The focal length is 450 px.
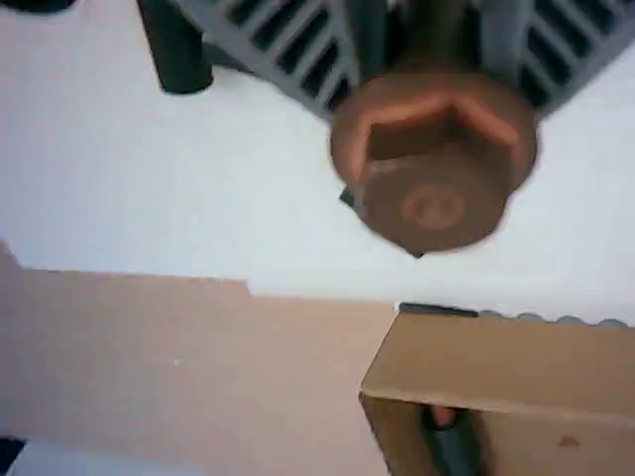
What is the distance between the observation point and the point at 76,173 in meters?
0.276

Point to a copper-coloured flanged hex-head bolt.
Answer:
[433, 164]

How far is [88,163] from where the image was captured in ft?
0.906
